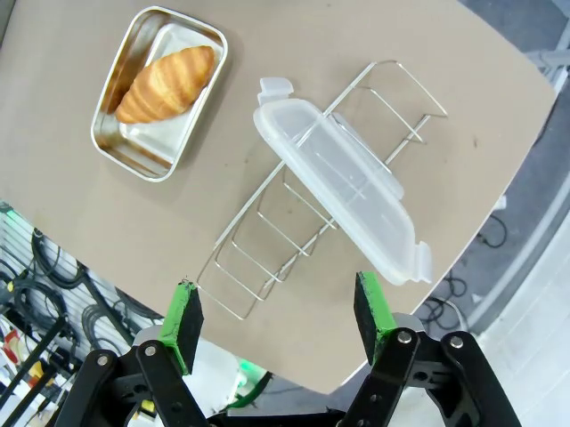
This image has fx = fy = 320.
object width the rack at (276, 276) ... 10.4 cm
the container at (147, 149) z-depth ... 40.9 cm
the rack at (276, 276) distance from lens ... 43.0 cm
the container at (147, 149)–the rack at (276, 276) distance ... 24.9 cm
